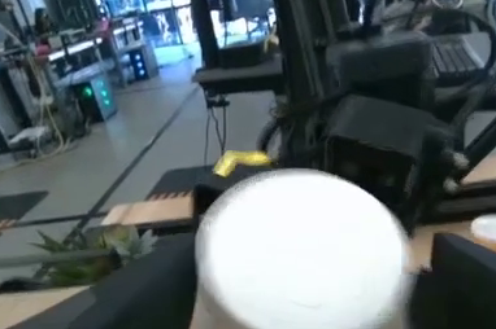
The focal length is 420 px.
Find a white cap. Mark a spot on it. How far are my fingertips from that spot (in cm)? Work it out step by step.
Where the fingertips would meet: at (319, 253), depth ~ 11.0 cm
White cap: at (304, 242), depth ~ 10.3 cm
Forward = object depth - fingertip depth = 10.3 - 11.0 = -0.7 cm
Right of the fingertips ~ -0.4 cm
Down from the fingertips ~ -0.4 cm
Total distance = sqrt(forward**2 + right**2 + down**2) = sqrt((-0.7)**2 + (-0.4)**2 + (-0.4)**2) = 0.9 cm
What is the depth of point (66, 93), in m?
4.121
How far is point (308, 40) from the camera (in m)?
0.360
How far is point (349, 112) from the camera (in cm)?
21.3
